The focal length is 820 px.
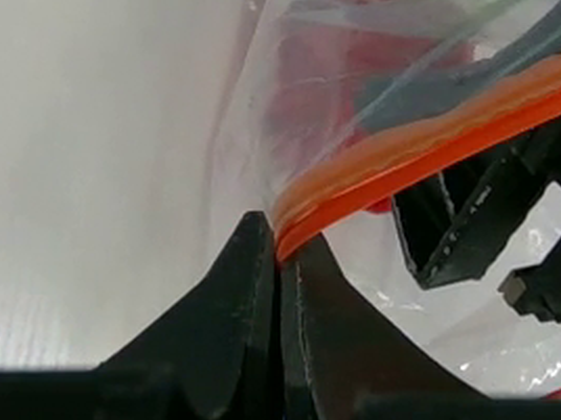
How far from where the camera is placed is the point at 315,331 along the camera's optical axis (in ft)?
0.303

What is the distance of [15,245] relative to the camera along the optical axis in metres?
0.285

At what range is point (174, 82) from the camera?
31.6 cm

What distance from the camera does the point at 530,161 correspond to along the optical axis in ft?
0.635

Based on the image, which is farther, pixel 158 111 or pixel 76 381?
pixel 158 111

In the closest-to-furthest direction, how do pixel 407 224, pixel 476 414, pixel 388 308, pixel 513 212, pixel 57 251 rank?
pixel 476 414 → pixel 513 212 → pixel 407 224 → pixel 57 251 → pixel 388 308

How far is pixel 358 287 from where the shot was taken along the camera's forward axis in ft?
1.205

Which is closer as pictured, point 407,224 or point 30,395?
point 30,395

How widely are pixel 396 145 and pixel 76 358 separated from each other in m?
0.196

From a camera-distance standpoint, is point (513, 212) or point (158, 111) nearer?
point (513, 212)

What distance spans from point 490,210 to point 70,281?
0.158 m

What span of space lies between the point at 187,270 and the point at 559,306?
155 millimetres

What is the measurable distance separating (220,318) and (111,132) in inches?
8.55

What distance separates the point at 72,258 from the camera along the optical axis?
296 mm

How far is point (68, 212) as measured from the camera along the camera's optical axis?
29.4cm

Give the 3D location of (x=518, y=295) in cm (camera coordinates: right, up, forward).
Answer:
(6.2, -2.2, 21.6)

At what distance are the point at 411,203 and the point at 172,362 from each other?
159 millimetres

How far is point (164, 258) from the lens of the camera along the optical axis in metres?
0.316

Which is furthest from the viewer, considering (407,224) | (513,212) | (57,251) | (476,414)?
(57,251)

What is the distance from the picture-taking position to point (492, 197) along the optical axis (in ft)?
0.665

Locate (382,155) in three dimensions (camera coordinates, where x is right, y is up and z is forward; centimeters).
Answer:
(1.7, 0.9, 13.4)

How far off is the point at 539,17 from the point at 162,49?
0.559 ft

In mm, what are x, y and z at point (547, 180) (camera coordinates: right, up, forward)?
(67, 8, 206)
